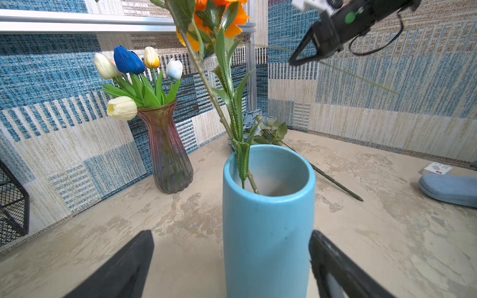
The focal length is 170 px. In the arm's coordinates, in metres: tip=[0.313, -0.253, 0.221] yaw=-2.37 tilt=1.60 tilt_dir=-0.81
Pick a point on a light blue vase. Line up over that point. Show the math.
Light blue vase: at (267, 221)
Going straight down, the gripper lands: below the image
Error right in the image ≈ 0.025 m
Error up in the image ≈ 0.014 m
Image right, in the arm's axes = (cos(yaw), sin(yaw)) = (cos(-2.37), sin(-2.37)) = (-0.717, -0.697)
Image up, in the arm's axes = (-sin(yaw), cos(yaw)) = (0.697, -0.717)
Move = error right × image right + error up × image up = 0.025 × (-0.717, -0.697) + 0.014 × (0.697, -0.717) = (-0.008, -0.027) m
Goal = tip + move = (0.313, -0.253) + (-0.008, -0.027) = (0.305, -0.280) m
Distance to move = √((-0.008)² + (-0.027)²) = 0.028 m
Lined up already (within 0.02 m)? 0.028 ≥ 0.02, so no
